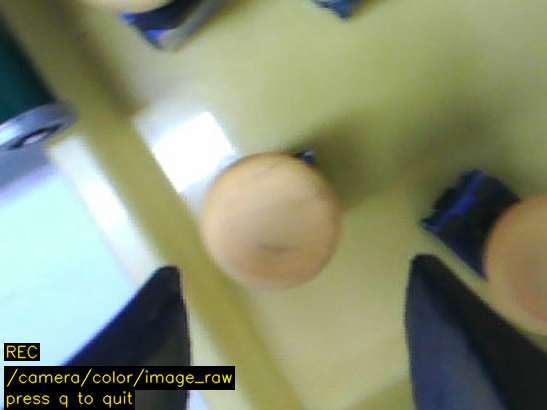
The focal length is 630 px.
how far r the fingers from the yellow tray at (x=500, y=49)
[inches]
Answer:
6.6 inches
